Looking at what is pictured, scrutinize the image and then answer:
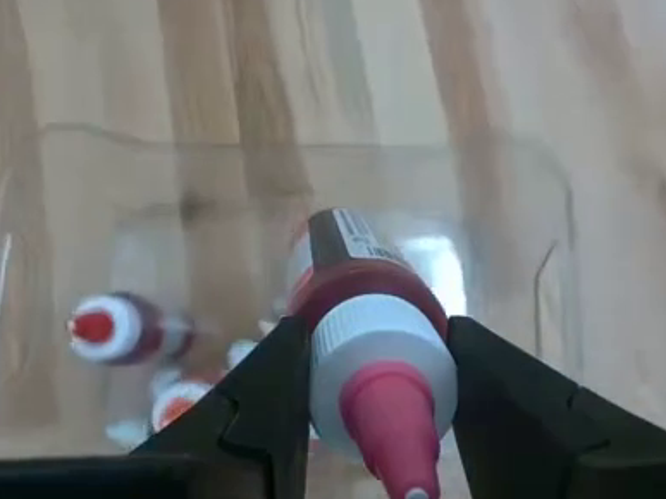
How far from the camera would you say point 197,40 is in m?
0.370

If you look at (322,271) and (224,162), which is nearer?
(322,271)

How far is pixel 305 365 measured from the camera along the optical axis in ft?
0.297

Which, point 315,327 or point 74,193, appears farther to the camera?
point 74,193

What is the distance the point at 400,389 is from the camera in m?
0.087

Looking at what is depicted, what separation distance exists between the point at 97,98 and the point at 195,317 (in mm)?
160

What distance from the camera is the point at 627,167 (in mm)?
354

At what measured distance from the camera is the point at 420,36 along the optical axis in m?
0.370

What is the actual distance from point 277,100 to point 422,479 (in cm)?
31.9

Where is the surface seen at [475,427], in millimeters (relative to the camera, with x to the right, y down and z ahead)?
(22, 27, 85)

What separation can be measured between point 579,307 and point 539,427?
0.989ft

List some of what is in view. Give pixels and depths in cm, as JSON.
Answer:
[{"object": "red food coloring bottle", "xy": [363, 351], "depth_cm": 9.2}]

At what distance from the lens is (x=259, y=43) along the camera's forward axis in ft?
1.212

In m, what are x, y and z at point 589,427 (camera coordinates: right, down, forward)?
(0.029, 0.020, 0.064)

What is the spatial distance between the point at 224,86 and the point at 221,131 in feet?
0.103

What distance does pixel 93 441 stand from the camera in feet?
1.071

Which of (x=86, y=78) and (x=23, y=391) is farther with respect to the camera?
(x=86, y=78)

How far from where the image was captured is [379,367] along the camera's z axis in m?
0.091
